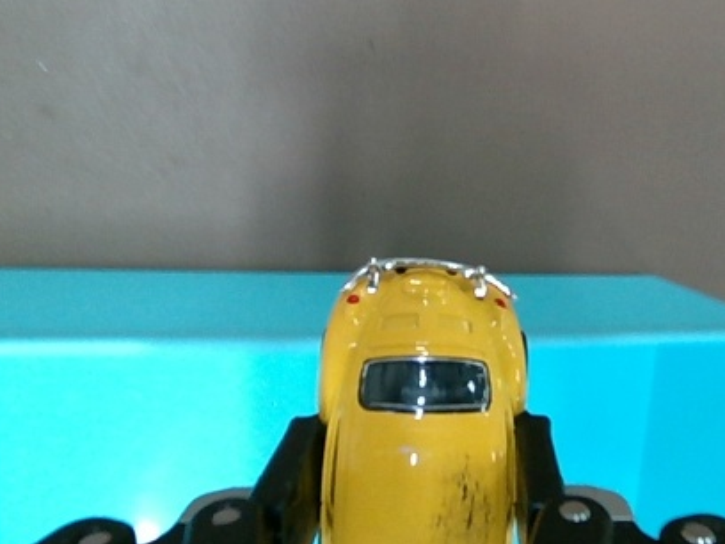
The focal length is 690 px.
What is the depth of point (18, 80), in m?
0.252
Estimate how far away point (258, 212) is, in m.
0.280
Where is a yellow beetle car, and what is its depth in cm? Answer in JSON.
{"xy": [422, 399], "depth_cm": 13.2}
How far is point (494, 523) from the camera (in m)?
0.132
